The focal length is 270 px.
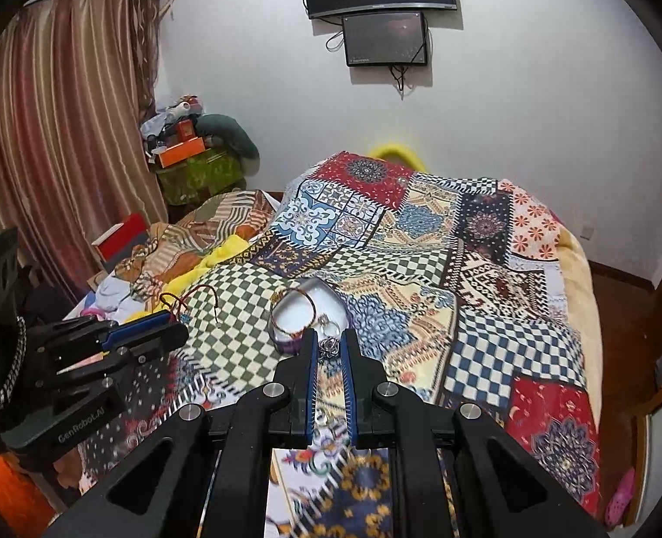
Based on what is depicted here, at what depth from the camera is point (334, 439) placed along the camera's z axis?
0.667 feet

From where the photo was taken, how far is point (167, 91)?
4.974 feet

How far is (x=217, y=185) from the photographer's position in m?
1.545

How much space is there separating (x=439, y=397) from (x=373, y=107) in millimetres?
1383

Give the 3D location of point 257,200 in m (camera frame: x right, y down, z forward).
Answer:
(-0.301, -0.284, 1.057)

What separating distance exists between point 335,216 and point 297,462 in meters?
0.501

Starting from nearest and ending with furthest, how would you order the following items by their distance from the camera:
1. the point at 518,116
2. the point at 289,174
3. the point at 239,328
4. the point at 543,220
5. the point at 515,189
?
the point at 239,328
the point at 543,220
the point at 515,189
the point at 518,116
the point at 289,174

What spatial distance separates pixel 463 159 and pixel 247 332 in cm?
133.5

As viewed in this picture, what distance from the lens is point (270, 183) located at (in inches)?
70.12

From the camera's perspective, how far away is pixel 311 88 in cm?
125.0

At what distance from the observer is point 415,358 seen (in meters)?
0.260

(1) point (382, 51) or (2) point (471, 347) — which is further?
(1) point (382, 51)

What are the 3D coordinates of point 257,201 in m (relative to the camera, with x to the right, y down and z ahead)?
(-0.300, -0.278, 1.057)

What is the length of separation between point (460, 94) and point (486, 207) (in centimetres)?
81.6

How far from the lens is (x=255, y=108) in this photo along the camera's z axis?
56.59 inches

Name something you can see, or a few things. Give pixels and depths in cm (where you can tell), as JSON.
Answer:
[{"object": "cord", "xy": [216, 298]}, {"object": "curtain", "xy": [63, 136]}, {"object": "red box", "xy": [120, 238], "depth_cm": 95.7}, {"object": "cluttered green stand", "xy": [194, 175], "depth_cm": 137.8}, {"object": "dish", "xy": [333, 308], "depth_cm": 33.3}, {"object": "orange braided bangle", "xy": [296, 310]}]

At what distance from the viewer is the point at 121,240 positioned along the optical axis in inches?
37.94

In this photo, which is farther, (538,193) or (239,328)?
(538,193)
